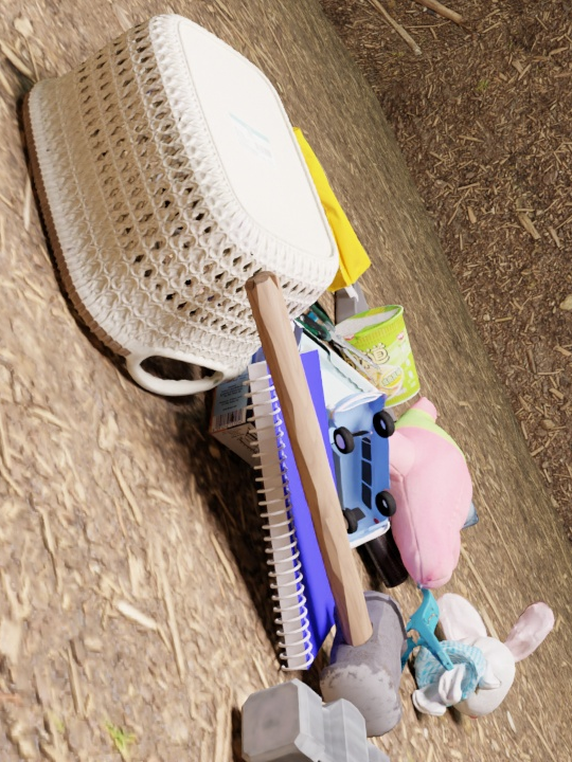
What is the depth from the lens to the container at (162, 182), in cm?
68.6
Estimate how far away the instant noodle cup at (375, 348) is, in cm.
121.8
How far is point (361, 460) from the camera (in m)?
0.833
